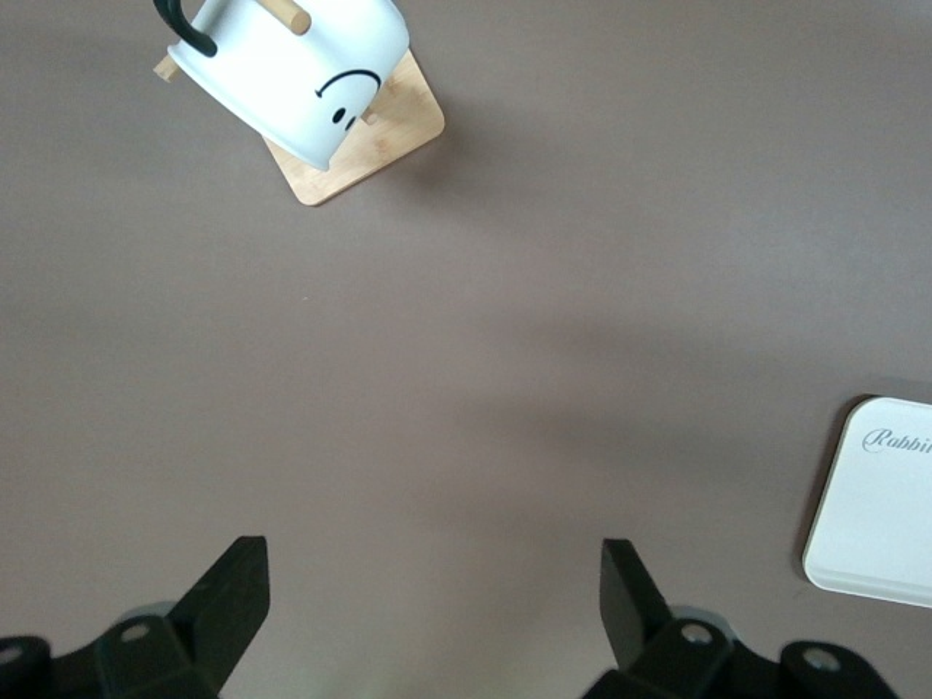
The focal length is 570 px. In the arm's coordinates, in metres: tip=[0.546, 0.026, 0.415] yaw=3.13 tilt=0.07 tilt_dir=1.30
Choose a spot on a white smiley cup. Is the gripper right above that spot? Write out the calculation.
White smiley cup: pixel (296, 86)
Going straight down, the gripper lands at: (468, 354)
Gap right in the image ≈ -0.072 m
Gap up in the image ≈ 0.174 m
Image right, in the arm's axes = (cos(yaw), sin(yaw)) = (cos(3.13), sin(3.13)) = (-1.000, 0.012)
Image up, in the arm's axes = (-sin(yaw), cos(yaw)) = (-0.012, -1.000)
Move = gap right × image right + gap up × image up = -0.072 × (-1.000, 0.012) + 0.174 × (-0.012, -1.000) = (0.070, -0.175) m
New position = tip + move = (0.546, 0.026) + (0.070, -0.175) = (0.616, -0.149) m
Length of the move = √(0.070² + (-0.175)²) = 0.188 m
Lined up (within 0.02 m)? 0.188 ≥ 0.02, so no
